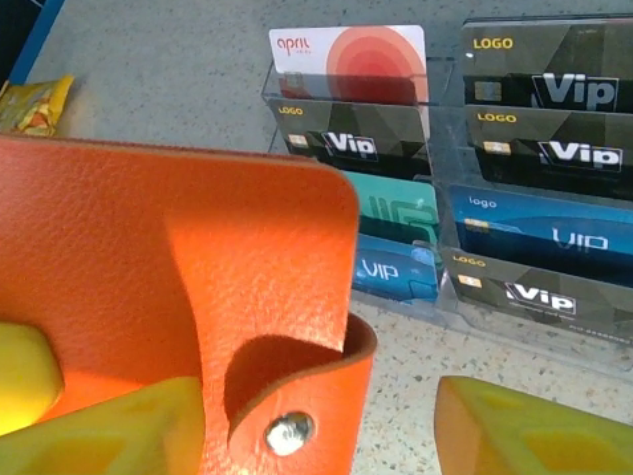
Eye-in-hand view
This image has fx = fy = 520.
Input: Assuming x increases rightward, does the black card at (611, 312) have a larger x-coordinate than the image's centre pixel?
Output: Yes.
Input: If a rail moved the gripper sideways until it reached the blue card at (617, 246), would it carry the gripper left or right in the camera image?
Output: Right.
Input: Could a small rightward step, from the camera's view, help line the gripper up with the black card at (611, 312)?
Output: Yes.
